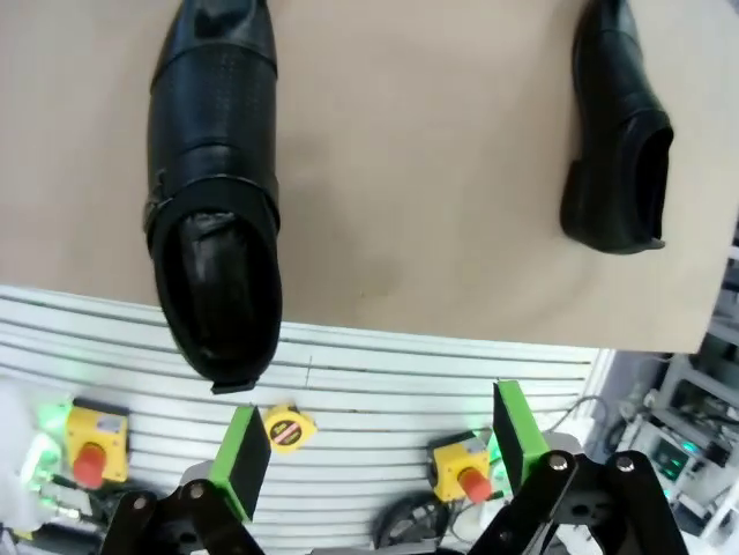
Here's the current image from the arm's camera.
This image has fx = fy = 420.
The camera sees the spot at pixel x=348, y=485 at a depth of 22 inches.
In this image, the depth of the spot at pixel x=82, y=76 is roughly 9 inches.
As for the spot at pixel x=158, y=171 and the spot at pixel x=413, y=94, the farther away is the spot at pixel x=413, y=94.
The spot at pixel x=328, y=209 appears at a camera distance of 12 inches.
